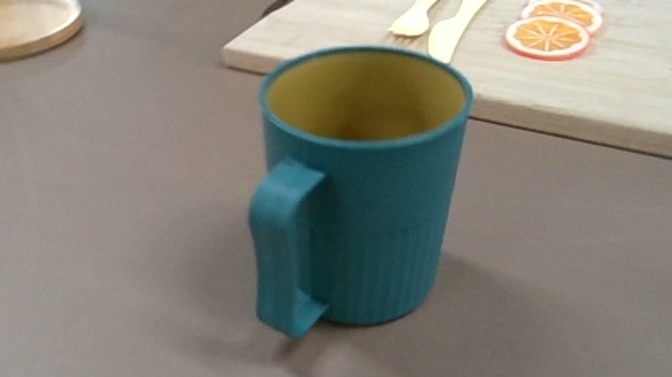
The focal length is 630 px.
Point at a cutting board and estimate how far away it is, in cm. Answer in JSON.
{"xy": [642, 91], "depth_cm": 39.4}
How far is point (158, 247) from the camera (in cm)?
32.6
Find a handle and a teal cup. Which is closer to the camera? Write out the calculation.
Handle: at (287, 308), depth ~ 24.7 cm
Teal cup: at (363, 121), depth ~ 29.3 cm
Depths: 24.7 < 29.3
Closer: handle
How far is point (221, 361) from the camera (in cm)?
26.5
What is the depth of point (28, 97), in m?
0.473
